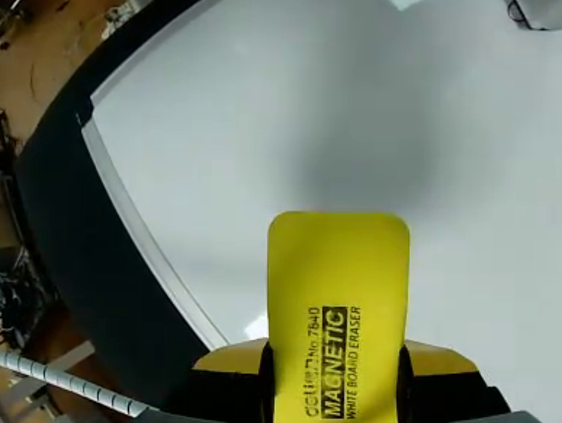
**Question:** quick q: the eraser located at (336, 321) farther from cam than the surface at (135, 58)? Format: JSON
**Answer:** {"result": false}

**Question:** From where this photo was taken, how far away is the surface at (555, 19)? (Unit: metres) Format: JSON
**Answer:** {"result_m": 0.160}

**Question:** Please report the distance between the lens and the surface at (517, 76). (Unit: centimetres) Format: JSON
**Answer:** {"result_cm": 17.3}

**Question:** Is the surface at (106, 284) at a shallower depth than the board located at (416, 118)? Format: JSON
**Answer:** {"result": false}

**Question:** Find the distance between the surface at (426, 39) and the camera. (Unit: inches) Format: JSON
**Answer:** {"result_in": 7.3}

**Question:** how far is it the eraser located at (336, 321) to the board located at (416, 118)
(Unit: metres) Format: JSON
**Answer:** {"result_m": 0.160}

